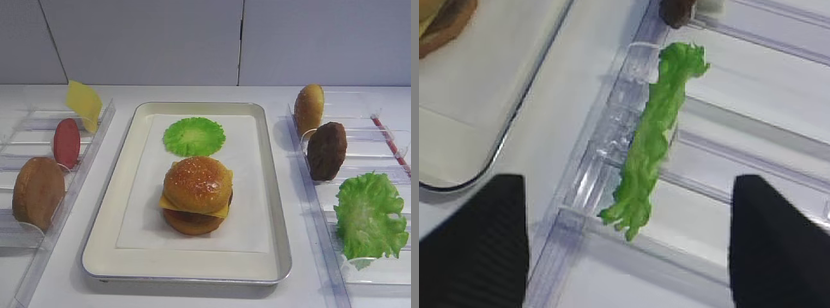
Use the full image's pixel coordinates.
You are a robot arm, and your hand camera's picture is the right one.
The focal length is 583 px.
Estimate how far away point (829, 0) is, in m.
0.416
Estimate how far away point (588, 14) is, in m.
0.420
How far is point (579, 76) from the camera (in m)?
0.400
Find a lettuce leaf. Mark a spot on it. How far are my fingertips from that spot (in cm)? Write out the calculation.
Where the fingertips would meet: at (630, 203), depth ~ 12.2 cm
Lettuce leaf: at (656, 129), depth ~ 28.1 cm
Forward = object depth - fingertip depth = 28.1 - 12.2 = 15.9 cm
Right of the fingertips ~ 1.2 cm
Down from the fingertips ~ -0.3 cm
Straight-line distance = sqrt(forward**2 + right**2 + down**2) = sqrt(15.9**2 + 1.2**2 + (-0.3)**2) = 15.9 cm
